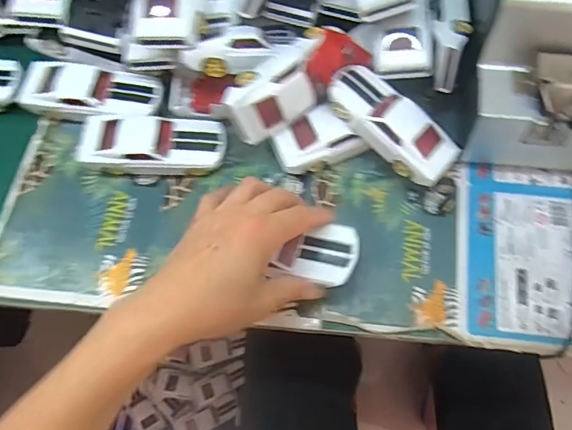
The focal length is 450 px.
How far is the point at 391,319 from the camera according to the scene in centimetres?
37.5

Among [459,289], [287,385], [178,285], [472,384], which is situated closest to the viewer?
[178,285]

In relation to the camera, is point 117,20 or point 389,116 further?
point 117,20

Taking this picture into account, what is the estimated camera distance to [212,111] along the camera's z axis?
46.0 cm

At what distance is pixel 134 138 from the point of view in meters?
0.44

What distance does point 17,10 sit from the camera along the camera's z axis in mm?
472

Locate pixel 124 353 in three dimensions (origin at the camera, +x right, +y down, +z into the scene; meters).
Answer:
(-0.093, 0.082, 0.277)

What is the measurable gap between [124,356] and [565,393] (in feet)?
3.61

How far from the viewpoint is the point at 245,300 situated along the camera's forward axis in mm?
308

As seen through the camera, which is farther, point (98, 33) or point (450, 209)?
point (98, 33)

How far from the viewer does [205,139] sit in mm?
445

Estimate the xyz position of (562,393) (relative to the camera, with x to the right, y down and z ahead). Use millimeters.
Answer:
(673, 434, 984)

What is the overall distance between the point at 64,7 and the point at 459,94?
38.5 cm

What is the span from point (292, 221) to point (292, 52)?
0.17 meters

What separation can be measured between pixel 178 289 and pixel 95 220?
0.20 m

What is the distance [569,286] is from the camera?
1.187ft

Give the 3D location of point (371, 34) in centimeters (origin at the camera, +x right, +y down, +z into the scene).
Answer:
(8.4, -17.5, 43.1)

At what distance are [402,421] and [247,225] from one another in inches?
32.81

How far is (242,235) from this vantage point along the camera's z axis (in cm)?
30.7

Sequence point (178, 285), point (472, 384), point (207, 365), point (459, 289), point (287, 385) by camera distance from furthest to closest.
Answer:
1. point (207, 365)
2. point (287, 385)
3. point (472, 384)
4. point (459, 289)
5. point (178, 285)

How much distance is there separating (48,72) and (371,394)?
85.5cm

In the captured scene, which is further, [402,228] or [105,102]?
[105,102]

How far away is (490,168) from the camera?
0.42m
